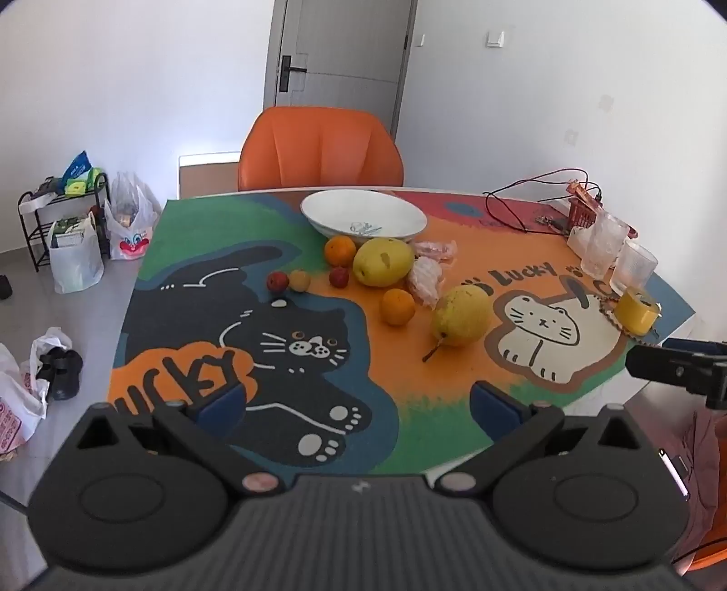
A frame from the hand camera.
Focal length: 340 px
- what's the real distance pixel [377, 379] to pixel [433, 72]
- The direct distance between pixel [377, 379] and pixel [433, 72] works out to 1887 mm.
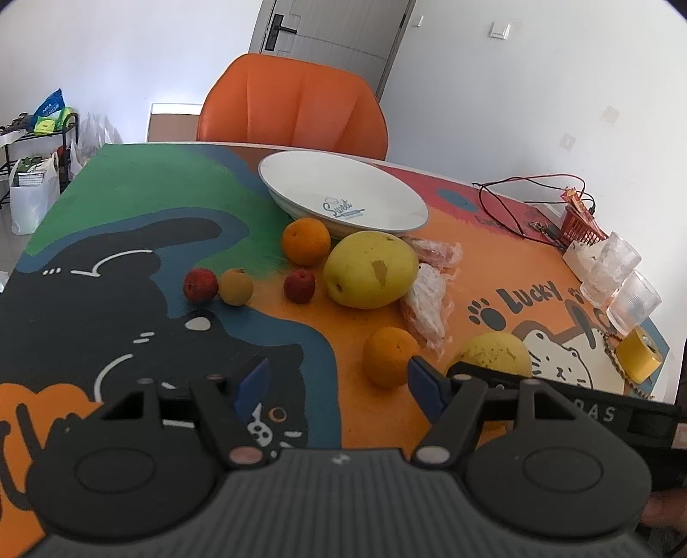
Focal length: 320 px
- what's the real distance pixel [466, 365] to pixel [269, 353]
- The direct distance between pixel [466, 365] and pixel [269, 353] works out to 124 mm.
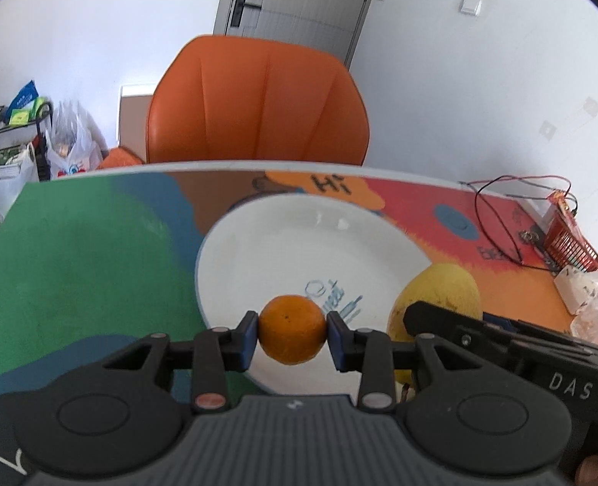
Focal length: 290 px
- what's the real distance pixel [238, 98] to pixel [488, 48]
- The direct distance between pixel [238, 98] and pixel [488, 48] works out to 971 mm.
